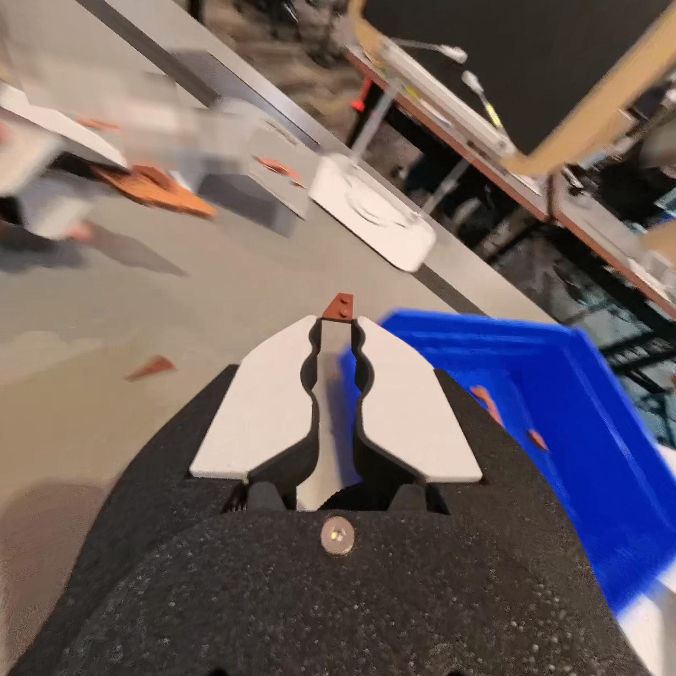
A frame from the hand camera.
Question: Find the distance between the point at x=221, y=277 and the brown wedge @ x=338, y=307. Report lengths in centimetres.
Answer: Approx. 18.8cm.

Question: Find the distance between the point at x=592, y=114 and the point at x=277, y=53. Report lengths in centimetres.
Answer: Approx. 349.9cm.

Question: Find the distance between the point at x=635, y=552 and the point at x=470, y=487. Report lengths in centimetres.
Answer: Approx. 32.1cm.

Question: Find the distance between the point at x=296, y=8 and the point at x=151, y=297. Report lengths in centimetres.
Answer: Approx. 533.7cm.

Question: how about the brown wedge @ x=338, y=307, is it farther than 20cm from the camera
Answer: No.

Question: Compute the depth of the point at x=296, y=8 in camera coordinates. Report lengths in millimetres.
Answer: Approx. 3596mm.

